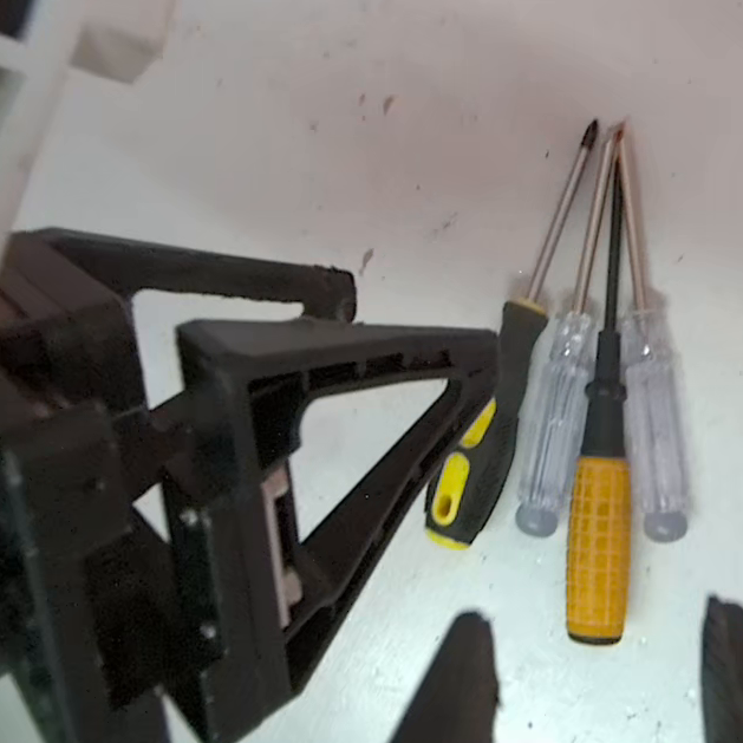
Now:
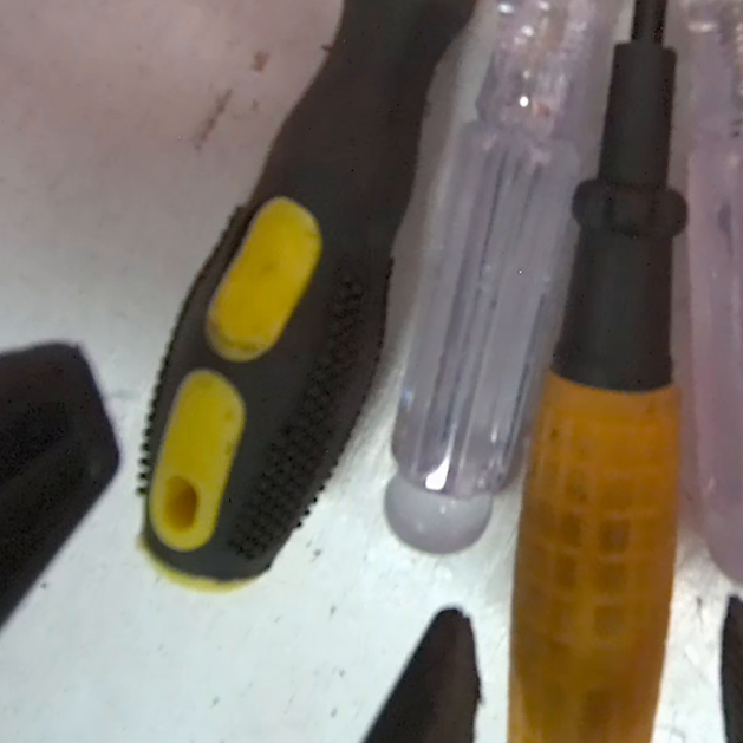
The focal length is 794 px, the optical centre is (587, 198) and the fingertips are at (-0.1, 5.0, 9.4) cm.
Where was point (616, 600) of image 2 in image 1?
[605, 536]
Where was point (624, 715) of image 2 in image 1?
[612, 591]
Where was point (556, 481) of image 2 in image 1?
[581, 490]
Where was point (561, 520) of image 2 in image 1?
[583, 505]
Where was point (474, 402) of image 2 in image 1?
[550, 473]
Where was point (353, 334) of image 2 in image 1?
[503, 447]
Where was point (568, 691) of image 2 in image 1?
[588, 580]
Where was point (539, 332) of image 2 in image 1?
[574, 445]
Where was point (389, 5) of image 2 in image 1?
[517, 322]
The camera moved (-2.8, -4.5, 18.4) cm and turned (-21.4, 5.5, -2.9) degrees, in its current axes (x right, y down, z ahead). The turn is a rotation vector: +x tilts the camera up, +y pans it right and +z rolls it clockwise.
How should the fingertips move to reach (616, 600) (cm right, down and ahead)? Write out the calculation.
Same point in image 1: (605, 536)
Lens distortion: small
Without the rotation = (605, 536) rotated by (21.4, -5.5, 2.9) degrees = (521, 220)
Parallax in y = 220 - 600 = -380 px
Pixels from centre = 220 - 198 = 22 px
Depth = (focal length * move down - pixels from centre * move ahead) / parallax = (794 * (-4.5) - 22 * 18.4) / (-380) = (-3573 - 404.8) / (-380) = -3977.8 / (-380) = 10.5 cm
Right of the camera ~ 0.4 cm
Down from the camera ~ 5.0 cm
Offset = (right, down, depth) - fingertips = (0.4, 5.0, 10.5) - (-0.1, 5.0, 9.4) = (0.5, 0.0, 1.1) cm
Would closing now pinch that exact spot? maybe
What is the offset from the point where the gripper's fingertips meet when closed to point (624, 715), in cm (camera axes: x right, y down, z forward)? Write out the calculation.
Same point in image 1: (612, 591)
Lens distortion: small
Without the rotation = (612, 591) rotated by (21.4, -5.5, 2.9) degrees = (525, 266)
Parallax in y = 266 - 715 = -449 px
Pixels from centre = 266 - 198 = 68 px
Depth = (focal length * move down - pixels from centre * move ahead) / parallax = (794 * (-4.5) - 68 * 18.4) / (-449) = (-3573 - 1251.2) / (-449) = -4824.2 / (-449) = 10.7 cm
Right of the camera ~ 0.5 cm
Down from the camera ~ 6.5 cm
Offset = (right, down, depth) - fingertips = (0.5, 6.5, 10.7) - (-0.1, 5.0, 9.4) = (0.6, 1.5, 1.3) cm
Would closing now pinch that exact spot? no
